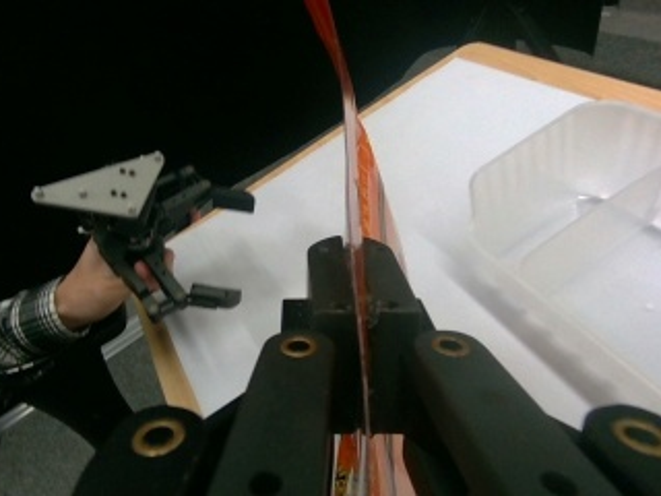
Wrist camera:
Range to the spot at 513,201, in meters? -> It's roughly 0.375 meters from the lens.
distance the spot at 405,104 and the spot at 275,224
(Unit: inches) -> Looks like 9.3 inches.
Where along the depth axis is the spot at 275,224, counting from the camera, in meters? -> Estimated at 0.510 meters.
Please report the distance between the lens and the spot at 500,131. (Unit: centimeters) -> Maybe 49.7 centimeters.
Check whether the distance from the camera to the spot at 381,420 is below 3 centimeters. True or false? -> false
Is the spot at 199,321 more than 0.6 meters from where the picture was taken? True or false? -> false
